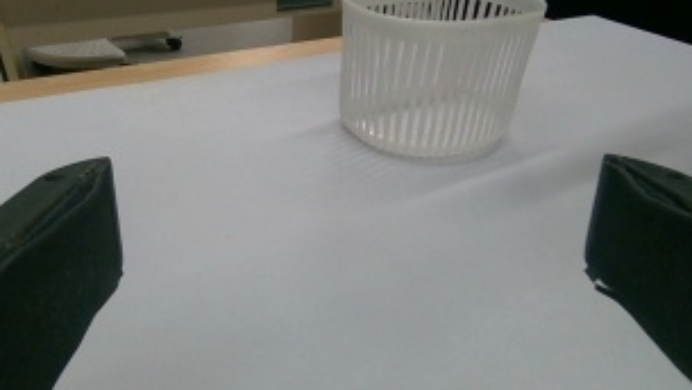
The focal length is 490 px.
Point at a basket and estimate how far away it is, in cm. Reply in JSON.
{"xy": [441, 35], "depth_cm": 27.0}
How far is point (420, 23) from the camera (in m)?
0.267
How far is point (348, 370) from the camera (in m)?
0.186
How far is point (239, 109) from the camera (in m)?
0.375
